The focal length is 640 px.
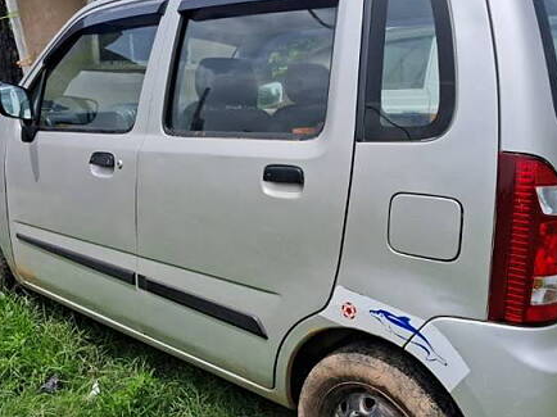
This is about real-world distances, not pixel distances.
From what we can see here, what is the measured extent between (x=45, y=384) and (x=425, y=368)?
1.94m

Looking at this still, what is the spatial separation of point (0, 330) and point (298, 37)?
2.33 meters

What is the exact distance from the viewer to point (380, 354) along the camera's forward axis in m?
2.04

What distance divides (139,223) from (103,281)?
17.4 inches

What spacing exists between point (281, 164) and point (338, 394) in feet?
2.63

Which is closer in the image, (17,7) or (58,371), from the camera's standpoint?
(58,371)

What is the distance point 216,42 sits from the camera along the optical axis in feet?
8.36

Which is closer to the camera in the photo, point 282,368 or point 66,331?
point 282,368

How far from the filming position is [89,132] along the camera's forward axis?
299 cm

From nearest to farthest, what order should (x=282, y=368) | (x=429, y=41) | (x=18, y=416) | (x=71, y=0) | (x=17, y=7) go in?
(x=429, y=41) → (x=282, y=368) → (x=18, y=416) → (x=17, y=7) → (x=71, y=0)

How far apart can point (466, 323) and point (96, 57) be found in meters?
2.32

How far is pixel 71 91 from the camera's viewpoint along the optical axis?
129 inches

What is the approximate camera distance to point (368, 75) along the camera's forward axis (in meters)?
1.99

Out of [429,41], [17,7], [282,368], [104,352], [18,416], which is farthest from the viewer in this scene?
[17,7]

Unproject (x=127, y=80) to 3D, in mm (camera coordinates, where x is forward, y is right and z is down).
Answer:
(2912, -686, -585)

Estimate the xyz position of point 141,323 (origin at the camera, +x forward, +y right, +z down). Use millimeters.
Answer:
(2841, -601, 507)

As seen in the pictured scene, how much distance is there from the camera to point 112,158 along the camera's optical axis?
9.18 ft

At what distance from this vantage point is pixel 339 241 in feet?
6.64

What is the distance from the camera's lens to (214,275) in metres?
2.44

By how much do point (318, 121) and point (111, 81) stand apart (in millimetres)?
1382

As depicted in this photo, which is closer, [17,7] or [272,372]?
[272,372]

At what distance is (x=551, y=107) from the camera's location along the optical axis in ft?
5.63

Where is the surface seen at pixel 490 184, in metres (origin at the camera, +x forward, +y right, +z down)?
(1.70, 0.57, -0.07)
